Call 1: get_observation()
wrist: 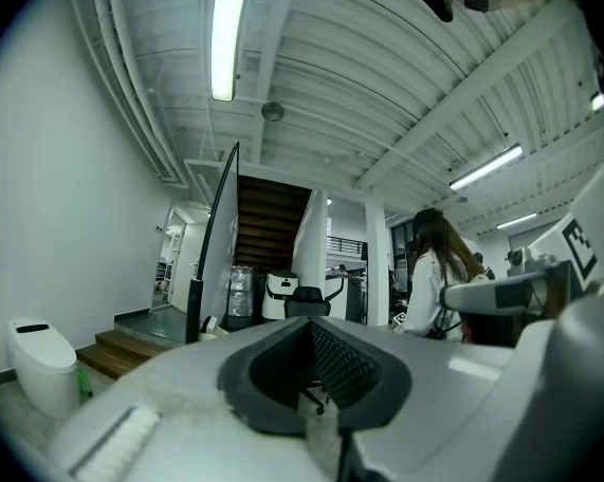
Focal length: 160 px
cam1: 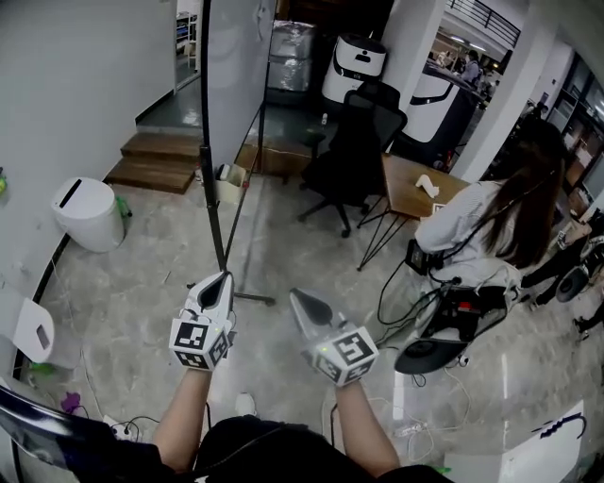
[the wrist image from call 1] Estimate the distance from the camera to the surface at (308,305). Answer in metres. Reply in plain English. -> The camera is 1.66 meters from the surface at (308,305).
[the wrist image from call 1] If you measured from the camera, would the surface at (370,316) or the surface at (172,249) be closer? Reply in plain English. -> The surface at (370,316) is closer.
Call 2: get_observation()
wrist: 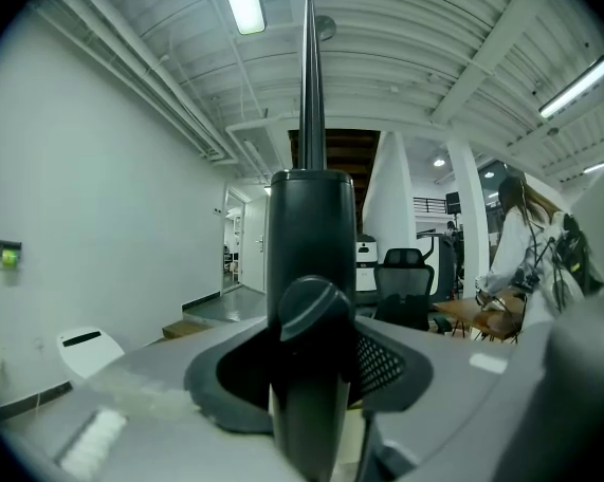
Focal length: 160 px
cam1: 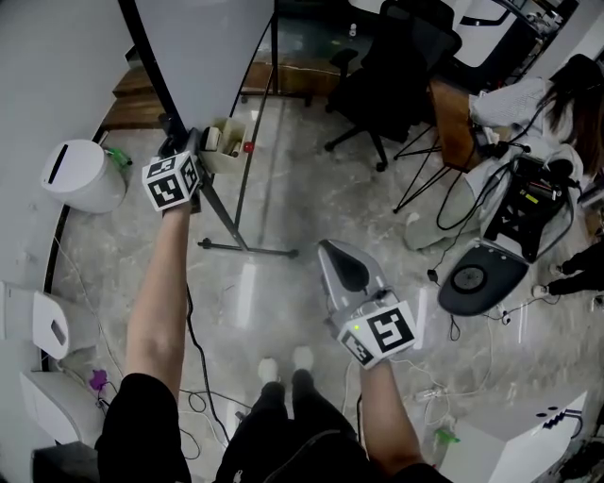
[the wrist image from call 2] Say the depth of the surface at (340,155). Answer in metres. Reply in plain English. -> Its depth is about 2.10 meters.
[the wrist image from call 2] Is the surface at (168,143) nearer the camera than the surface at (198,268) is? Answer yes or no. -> Yes
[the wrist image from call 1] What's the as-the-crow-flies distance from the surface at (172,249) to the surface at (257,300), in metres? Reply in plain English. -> It comes to 2.54 meters.
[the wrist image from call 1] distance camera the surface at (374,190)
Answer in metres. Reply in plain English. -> 2.53 meters, roughly.
